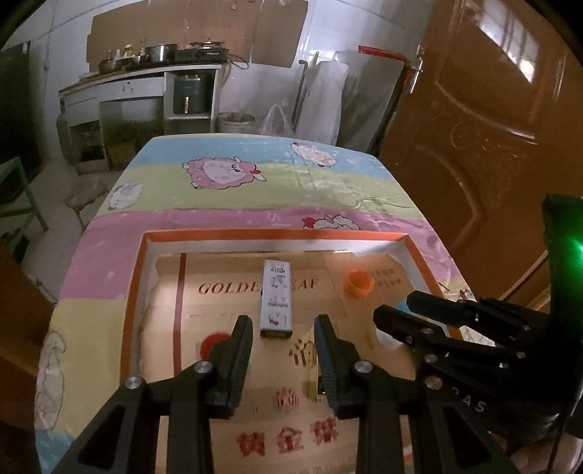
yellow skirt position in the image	no yellow skirt in this image
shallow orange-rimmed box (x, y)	x=142, y=261
